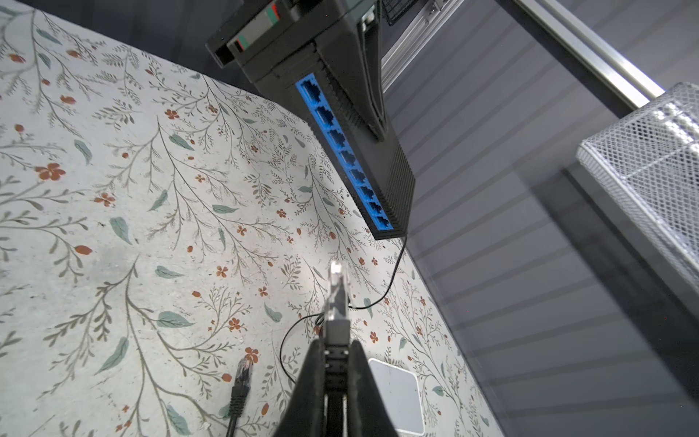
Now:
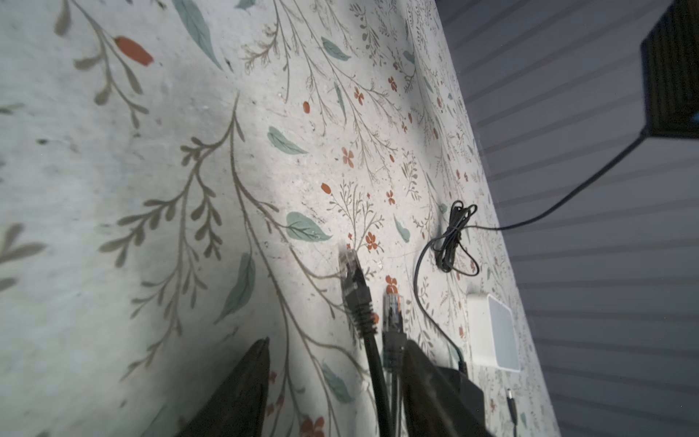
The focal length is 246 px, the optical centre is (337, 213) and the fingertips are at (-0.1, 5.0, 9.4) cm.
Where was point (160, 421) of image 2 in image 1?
[51, 421]
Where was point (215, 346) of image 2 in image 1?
[91, 387]
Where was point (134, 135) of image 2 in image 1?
[73, 287]
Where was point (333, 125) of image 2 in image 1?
[212, 254]
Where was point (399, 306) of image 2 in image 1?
[250, 368]
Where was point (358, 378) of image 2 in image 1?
[200, 419]
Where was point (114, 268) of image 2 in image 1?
[48, 347]
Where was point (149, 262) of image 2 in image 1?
[66, 344]
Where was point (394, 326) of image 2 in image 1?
[238, 382]
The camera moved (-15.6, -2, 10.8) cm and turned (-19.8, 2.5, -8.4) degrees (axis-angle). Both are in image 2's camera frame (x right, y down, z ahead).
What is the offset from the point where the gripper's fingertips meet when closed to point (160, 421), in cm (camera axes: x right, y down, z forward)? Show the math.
Match in image 1: (51, 421)
Lens distortion: small
Without the rotation = (51, 421) rotated by (19.8, -2.5, 8.4) degrees = (59, 275)
Parallax in y = 275 - 421 = -146 px
Pixels from centre = 275 - 213 = 62 px
Depth = (focal length · move down - pixels from centre · move ahead) / parallax = (246 · (-2) - 62 · 10.8) / (-146) = (-492 - 669.6) / (-146) = -1161.6 / (-146) = 8.0 cm
Right of the camera ≈ -5.7 cm
Down from the camera ≈ 6.3 cm
Offset = (right, down, depth) - fingertips = (-5.7, 6.3, 8.0) - (-0.1, 5.0, 9.4) = (-5.6, 1.3, -1.4) cm
If I closed now, would that point be between the fingertips? no
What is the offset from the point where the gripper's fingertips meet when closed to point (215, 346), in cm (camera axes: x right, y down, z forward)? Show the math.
Match in image 1: (91, 387)
Lens distortion: small
Without the rotation = (91, 387) rotated by (19.8, -2.5, 8.4) degrees = (90, 253)
Parallax in x = 90 - 215 = -125 px
Pixels from centre = 90 - 337 = -247 px
Depth = (focal length · move right - pixels from centre · move ahead) / parallax = (246 · (-15.6) - (-247) · 10.8) / (-125) = (-3837.6 - (-2667.6)) / (-125) = -1170 / (-125) = 9.4 cm
Right of the camera ≈ -4.6 cm
Down from the camera ≈ 4.8 cm
Offset = (right, down, depth) - fingertips = (-4.6, 4.8, 9.4) - (-0.1, 5.0, 9.4) = (-4.5, -0.2, 0.0) cm
If I closed now, would that point be between the fingertips? maybe
